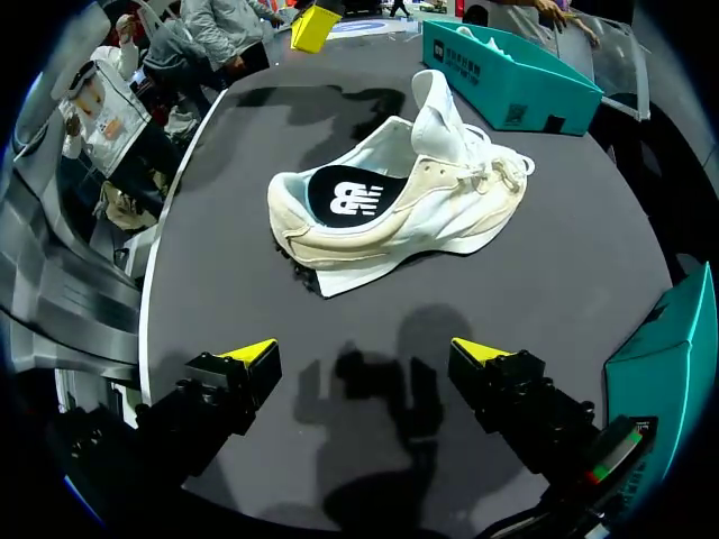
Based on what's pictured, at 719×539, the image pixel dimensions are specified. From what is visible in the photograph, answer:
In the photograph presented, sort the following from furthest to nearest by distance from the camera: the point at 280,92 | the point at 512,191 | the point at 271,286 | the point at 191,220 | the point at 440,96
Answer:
the point at 280,92 → the point at 191,220 → the point at 271,286 → the point at 512,191 → the point at 440,96

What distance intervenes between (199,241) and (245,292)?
13.1 centimetres

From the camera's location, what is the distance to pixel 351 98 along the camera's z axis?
0.40 metres

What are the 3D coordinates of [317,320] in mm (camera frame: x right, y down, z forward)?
(-47, 61, 227)

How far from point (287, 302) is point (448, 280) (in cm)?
16.8

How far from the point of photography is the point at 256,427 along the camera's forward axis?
7.17 inches

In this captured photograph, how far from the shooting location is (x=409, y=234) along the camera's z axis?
0.18 meters

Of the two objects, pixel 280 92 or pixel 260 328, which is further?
pixel 280 92

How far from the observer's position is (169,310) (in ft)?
0.82

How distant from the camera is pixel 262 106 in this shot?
446mm

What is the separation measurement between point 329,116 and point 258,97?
0.29m

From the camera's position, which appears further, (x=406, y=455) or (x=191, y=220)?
(x=191, y=220)

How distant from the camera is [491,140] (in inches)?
12.31

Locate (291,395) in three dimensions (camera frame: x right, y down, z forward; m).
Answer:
(-0.071, 0.134, 0.196)

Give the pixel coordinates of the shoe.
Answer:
[394,197]

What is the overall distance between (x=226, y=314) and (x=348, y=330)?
5.79 inches

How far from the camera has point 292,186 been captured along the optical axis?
162 mm

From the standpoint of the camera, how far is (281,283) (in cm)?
24.8
